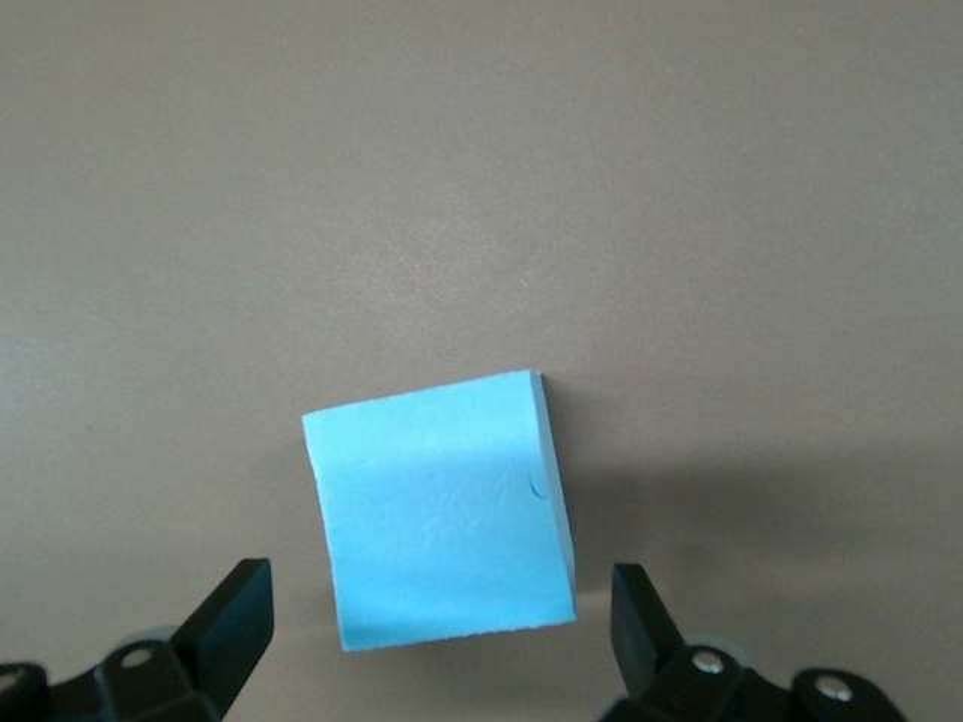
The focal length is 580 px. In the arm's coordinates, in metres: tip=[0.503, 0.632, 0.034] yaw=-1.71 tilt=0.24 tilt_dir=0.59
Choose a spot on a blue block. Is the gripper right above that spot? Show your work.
Blue block: at (440, 488)
Spot straight below the gripper: (446, 575)
Error right in the picture ≈ 0.005 m
Error up in the picture ≈ 0.029 m
Picture right, in the arm's axes = (cos(yaw), sin(yaw)) = (cos(-1.71), sin(-1.71)) = (-0.139, -0.990)
Picture up, in the arm's axes = (-sin(yaw), cos(yaw)) = (0.990, -0.139)
Move = error right * picture right + error up * picture up = 0.005 * (-0.139, -0.990) + 0.029 * (0.990, -0.139) = (0.028, -0.009) m
Goal = tip + move = (0.503, 0.632) + (0.028, -0.009) = (0.531, 0.623) m
Distance to move = sqrt(0.028^2 + (-0.009)^2) = 0.029 m
Lined up (within 0.02 m)? 0.029 >= 0.02, so no
